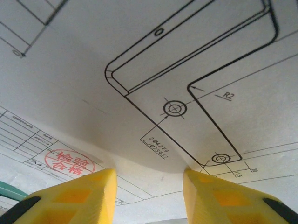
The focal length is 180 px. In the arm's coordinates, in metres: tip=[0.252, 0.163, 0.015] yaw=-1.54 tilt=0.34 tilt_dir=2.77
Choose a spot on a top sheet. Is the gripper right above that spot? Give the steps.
Top sheet: pixel (153, 70)
Going straight down, the gripper lands at: (151, 173)
Offset right in the picture ~ 0.001 m
Offset up in the picture ~ 0.063 m
Picture right, in the arm's axes = (cos(yaw), sin(yaw)) = (cos(-1.54), sin(-1.54)) = (0.031, -1.000)
Picture up, in the arm's axes = (-sin(yaw), cos(yaw)) = (1.000, 0.031)
Move = offset right * picture right + offset up * picture up = 0.001 * (0.031, -1.000) + 0.063 * (1.000, 0.031) = (0.063, 0.001) m
New position = tip + move = (0.252, 0.163) + (0.063, 0.001) = (0.315, 0.164) m
Distance to move = sqrt(0.063**2 + 0.001**2) = 0.063 m
Lined up (within 0.02 m)? 0.063 >= 0.02, so no
